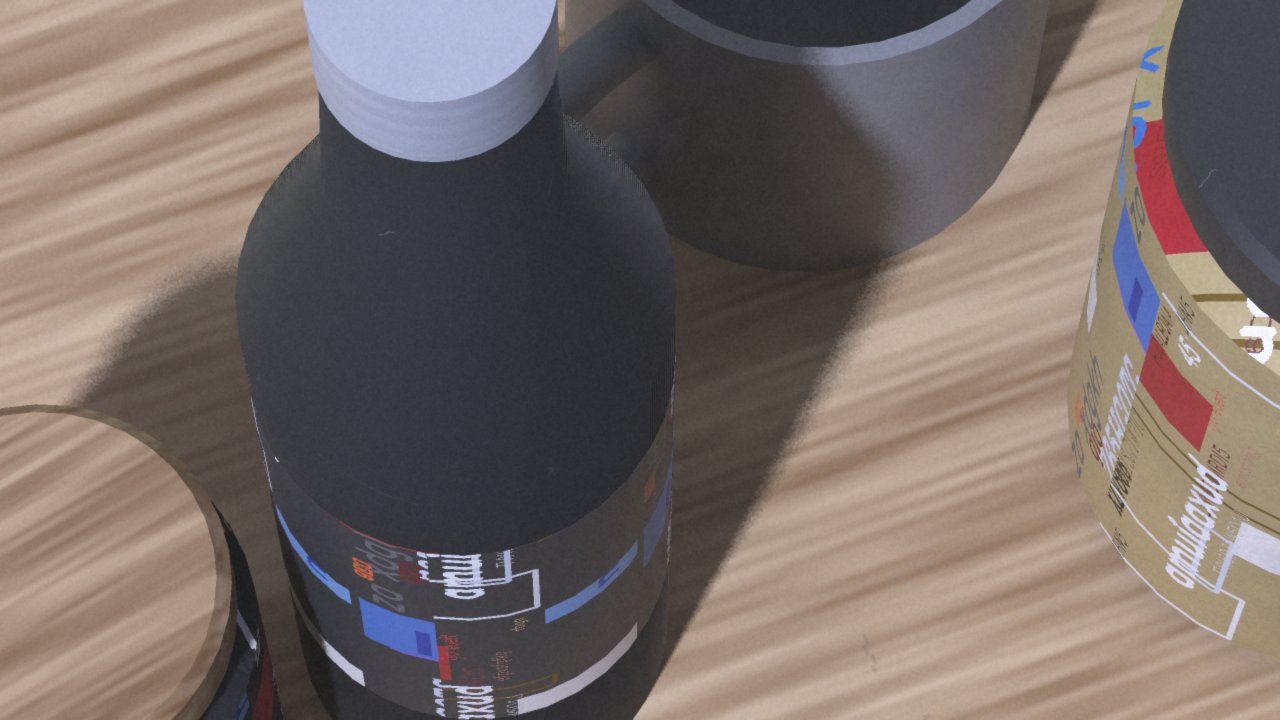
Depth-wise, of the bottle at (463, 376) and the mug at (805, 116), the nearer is the bottle.
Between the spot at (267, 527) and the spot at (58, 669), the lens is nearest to the spot at (58, 669).
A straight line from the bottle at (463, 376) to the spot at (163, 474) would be three inches long.
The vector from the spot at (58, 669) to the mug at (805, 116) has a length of six inches.
